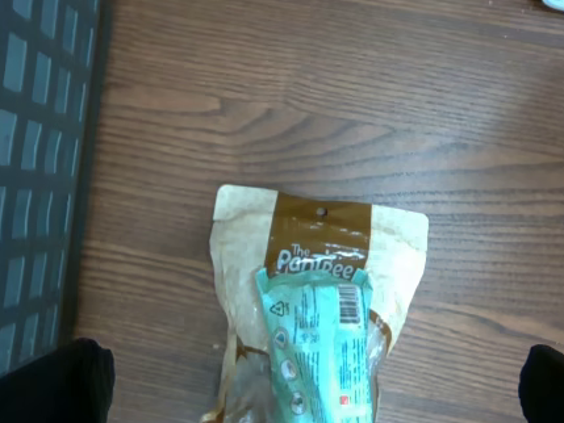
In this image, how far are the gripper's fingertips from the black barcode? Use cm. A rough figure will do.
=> 18 cm
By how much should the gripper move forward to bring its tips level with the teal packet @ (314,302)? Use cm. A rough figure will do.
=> 14 cm
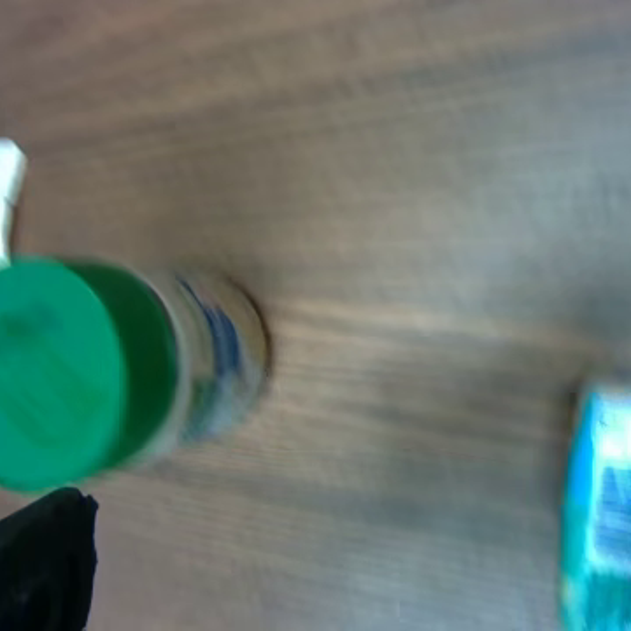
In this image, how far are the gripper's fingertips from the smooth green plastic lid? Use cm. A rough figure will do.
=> 11 cm
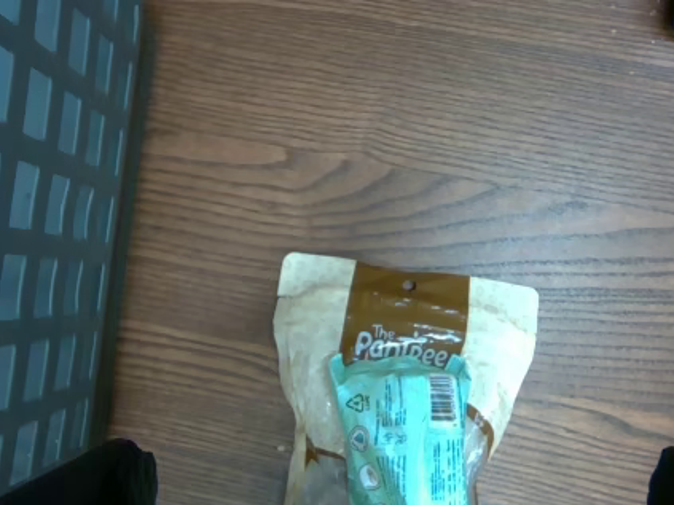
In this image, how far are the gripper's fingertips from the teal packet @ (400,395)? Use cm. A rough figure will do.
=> 17 cm
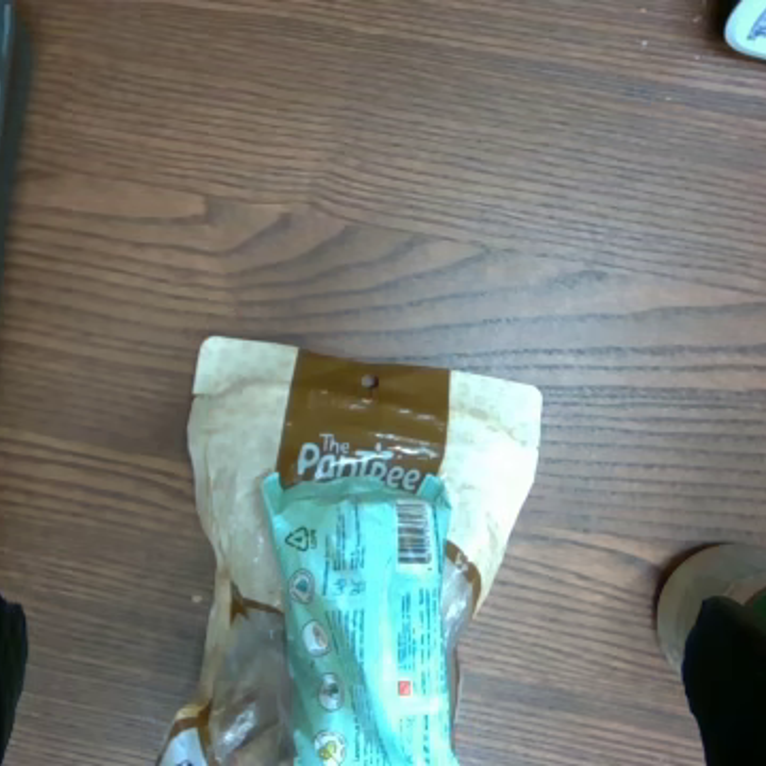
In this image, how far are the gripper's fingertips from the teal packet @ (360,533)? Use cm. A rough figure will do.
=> 17 cm
